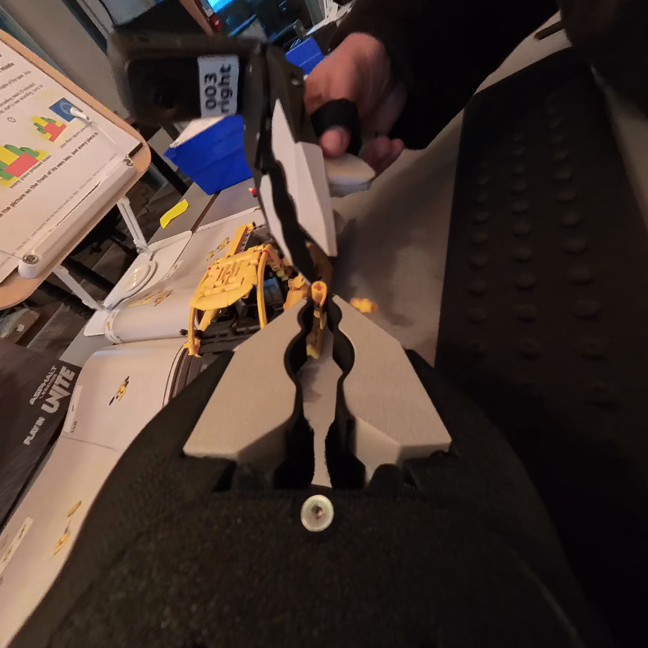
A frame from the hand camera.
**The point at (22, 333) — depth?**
about 249.9 centimetres

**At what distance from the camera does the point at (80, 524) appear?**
about 23.7 centimetres

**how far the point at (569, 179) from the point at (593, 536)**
about 19.9 centimetres

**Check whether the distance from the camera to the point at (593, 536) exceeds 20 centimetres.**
no

